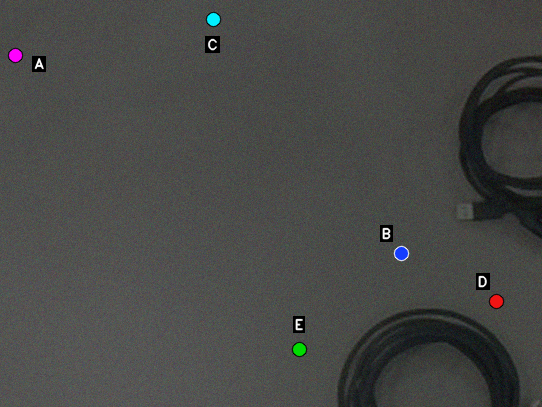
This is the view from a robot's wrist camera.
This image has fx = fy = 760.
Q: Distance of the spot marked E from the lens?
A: 55.6 centimeters
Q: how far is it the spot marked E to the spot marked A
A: 42.7 centimeters
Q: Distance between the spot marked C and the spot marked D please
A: 36.7 centimeters
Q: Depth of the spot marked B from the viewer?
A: 57.0 centimeters
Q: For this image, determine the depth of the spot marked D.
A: 54.0 centimeters
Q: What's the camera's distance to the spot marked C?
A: 70.0 centimeters
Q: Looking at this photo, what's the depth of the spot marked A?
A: 73.9 centimeters
